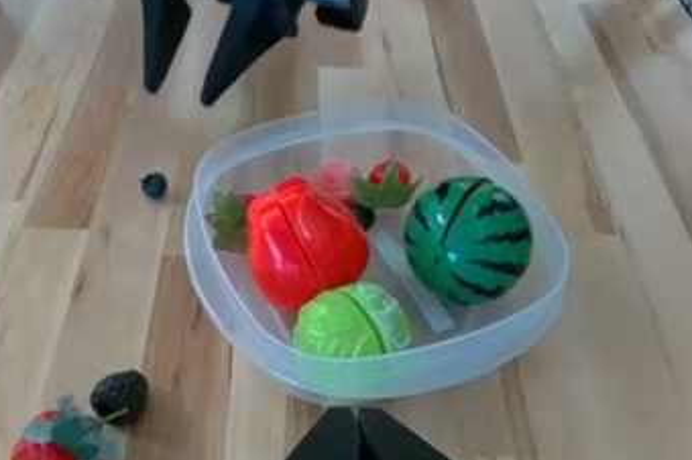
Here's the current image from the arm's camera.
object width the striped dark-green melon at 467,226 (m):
0.058
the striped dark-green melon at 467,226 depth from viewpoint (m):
0.302
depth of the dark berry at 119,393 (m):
0.294
